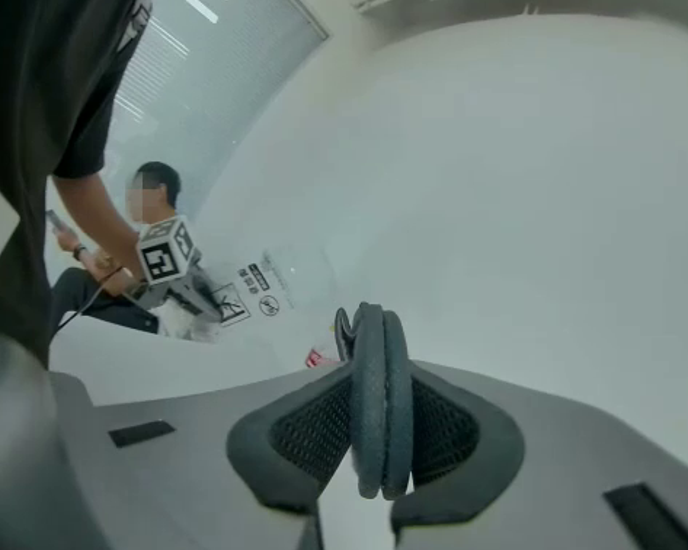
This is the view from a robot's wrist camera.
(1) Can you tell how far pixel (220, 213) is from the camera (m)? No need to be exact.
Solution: 1.03
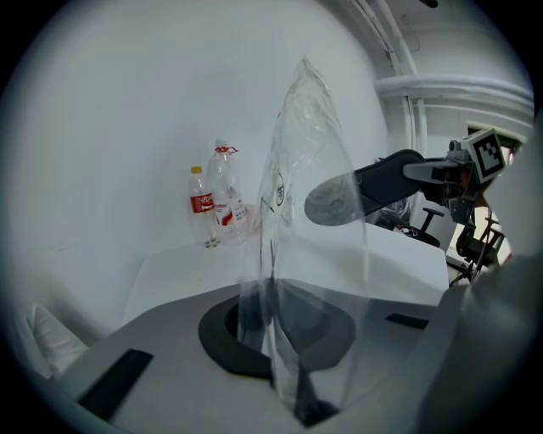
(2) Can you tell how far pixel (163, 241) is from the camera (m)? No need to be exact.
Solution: 0.32
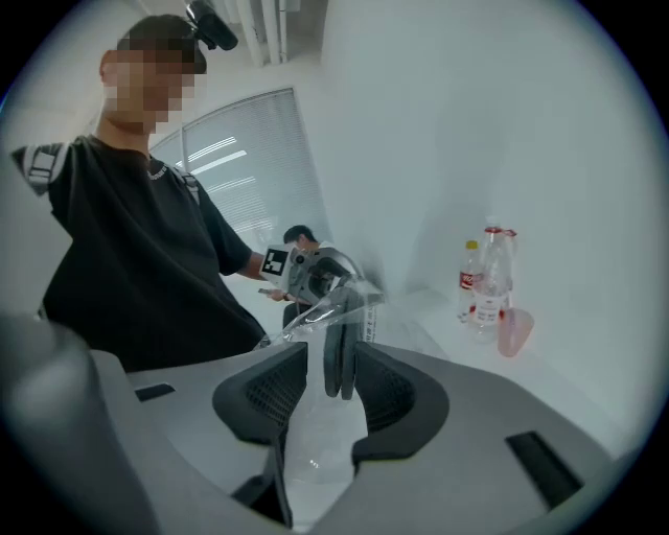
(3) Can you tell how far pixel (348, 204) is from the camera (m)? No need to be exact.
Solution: 1.00
